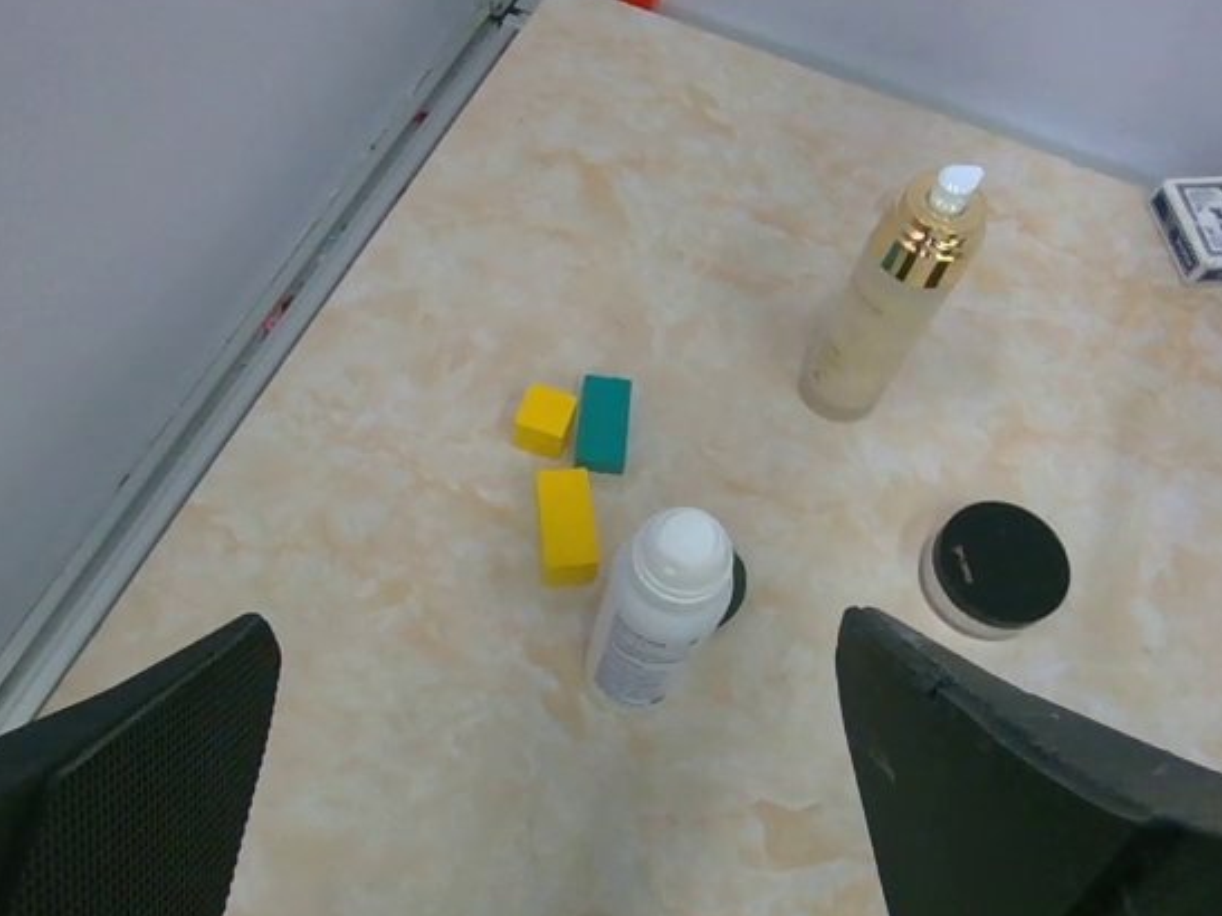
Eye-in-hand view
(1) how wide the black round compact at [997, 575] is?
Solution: About 6.8 cm across.
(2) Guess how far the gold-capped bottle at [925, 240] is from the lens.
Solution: 39.4 cm or so.
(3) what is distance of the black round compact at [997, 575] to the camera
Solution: Its depth is about 44.8 cm.
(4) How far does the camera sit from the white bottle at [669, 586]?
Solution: The camera is 31.2 cm from the white bottle at [669, 586].
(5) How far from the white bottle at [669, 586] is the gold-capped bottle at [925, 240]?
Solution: It's about 19.6 cm.
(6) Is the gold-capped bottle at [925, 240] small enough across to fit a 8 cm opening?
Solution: yep
